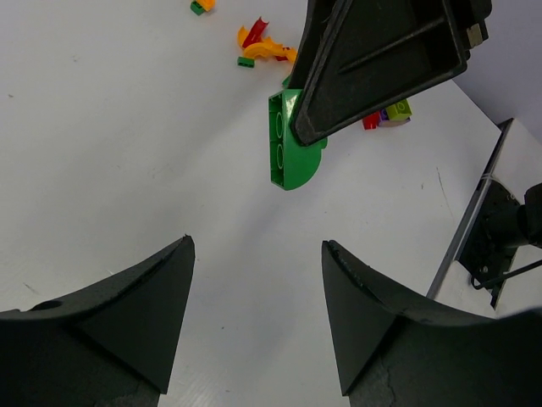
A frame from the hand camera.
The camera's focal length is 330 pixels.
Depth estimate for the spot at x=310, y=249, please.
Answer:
About 43.2 centimeters.
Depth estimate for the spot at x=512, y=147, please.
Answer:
About 65.4 centimeters.
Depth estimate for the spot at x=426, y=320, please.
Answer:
About 6.2 centimeters.
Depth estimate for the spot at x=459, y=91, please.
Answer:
About 65.4 centimeters.
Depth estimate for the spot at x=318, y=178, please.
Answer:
About 46.8 centimeters.
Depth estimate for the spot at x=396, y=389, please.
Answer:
About 6.6 centimeters.
